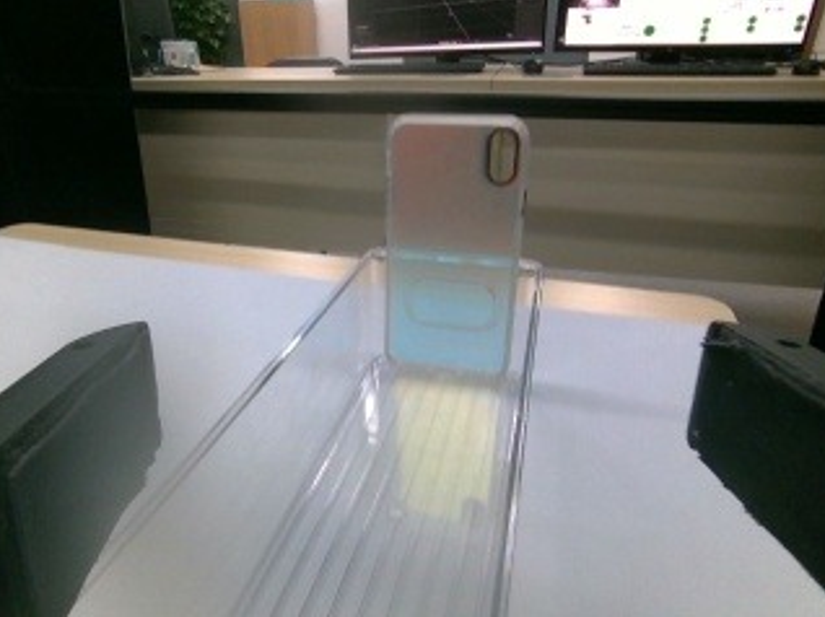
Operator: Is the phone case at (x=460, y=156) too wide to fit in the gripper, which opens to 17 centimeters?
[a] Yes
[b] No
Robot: [b] No
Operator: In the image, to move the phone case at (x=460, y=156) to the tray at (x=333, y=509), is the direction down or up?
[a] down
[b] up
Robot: [a] down
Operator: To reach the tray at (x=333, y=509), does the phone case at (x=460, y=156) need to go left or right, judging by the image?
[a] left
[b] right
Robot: [a] left
